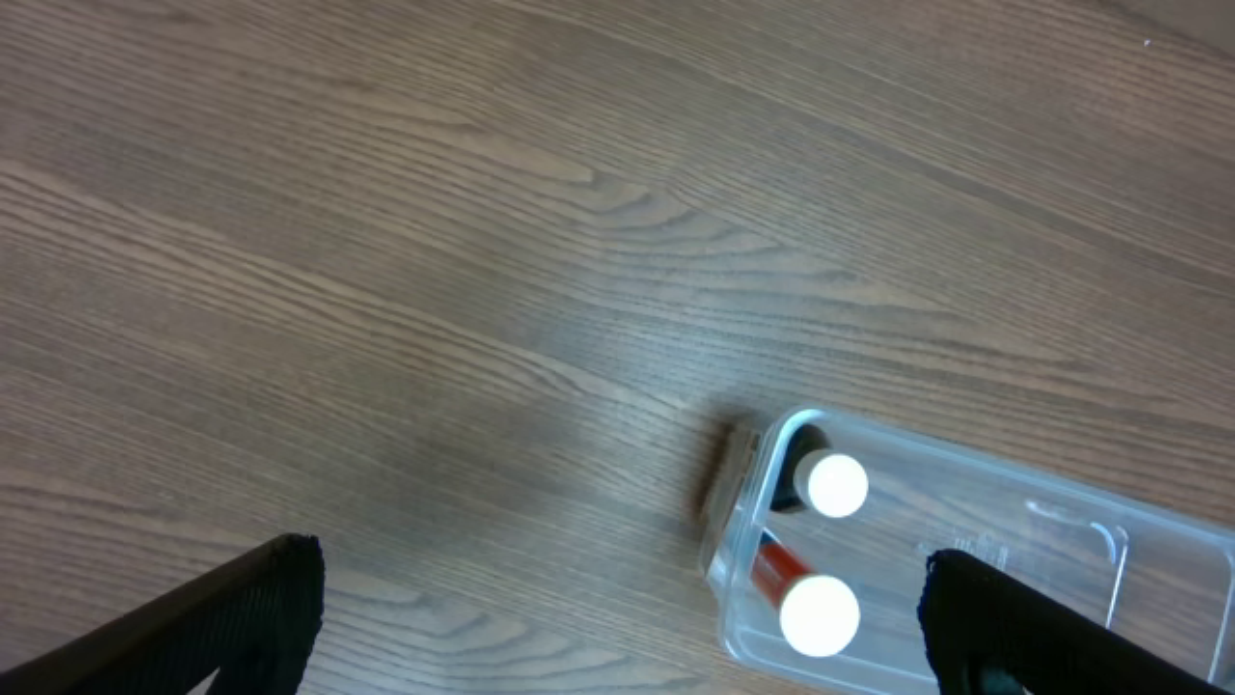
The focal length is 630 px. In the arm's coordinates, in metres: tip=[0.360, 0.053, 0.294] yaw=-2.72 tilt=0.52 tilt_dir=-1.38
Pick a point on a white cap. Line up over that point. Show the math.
White cap: at (821, 614)
Going straight down, the gripper lands at: (554, 425)
Offset right in the picture ≈ 0.110 m
Offset up in the picture ≈ -0.069 m
Picture right, in the arm's axes = (cos(yaw), sin(yaw)) = (cos(-2.72), sin(-2.72)) = (-0.912, -0.409)
Picture up, in the arm's axes = (-sin(yaw), cos(yaw)) = (0.409, -0.912)
Move = offset right · picture right + offset up · picture up = 0.110 · (-0.912, -0.409) + (-0.069) · (0.409, -0.912) = (-0.129, 0.018) m
New position = tip + move = (0.360, 0.053) + (-0.129, 0.018) = (0.231, 0.071) m
Distance to move = √((-0.129)² + 0.018²) = 0.130 m
Lined up before the move (within 0.02 m)? 0.130 ≥ 0.02, so no
